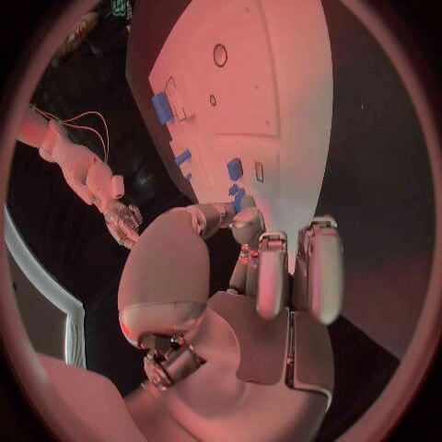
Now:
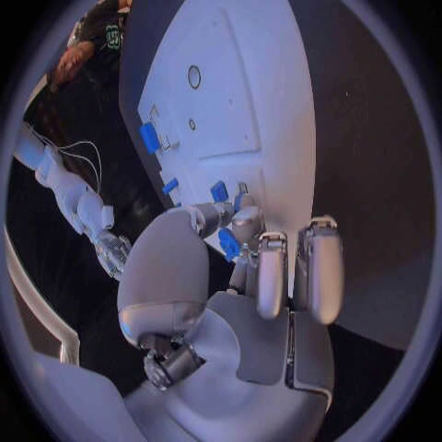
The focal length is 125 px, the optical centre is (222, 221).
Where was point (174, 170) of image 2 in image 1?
[188, 142]
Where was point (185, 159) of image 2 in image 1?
[201, 133]
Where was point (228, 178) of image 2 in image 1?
[245, 157]
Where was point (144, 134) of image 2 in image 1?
[154, 104]
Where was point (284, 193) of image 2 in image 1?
[296, 179]
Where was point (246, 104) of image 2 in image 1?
[271, 93]
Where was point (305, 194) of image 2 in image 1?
[315, 183]
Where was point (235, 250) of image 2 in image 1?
hidden
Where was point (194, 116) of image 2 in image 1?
[216, 93]
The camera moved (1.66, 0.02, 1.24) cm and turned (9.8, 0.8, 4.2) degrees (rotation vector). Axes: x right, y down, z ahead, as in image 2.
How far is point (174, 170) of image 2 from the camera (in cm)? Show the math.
Same point in image 1: (188, 142)
Lens distortion: too large to triangulate
Depth ≈ 27.1 cm
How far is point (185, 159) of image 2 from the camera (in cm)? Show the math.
Same point in image 1: (201, 133)
Lens distortion: too large to triangulate
Depth ≈ 21.0 cm
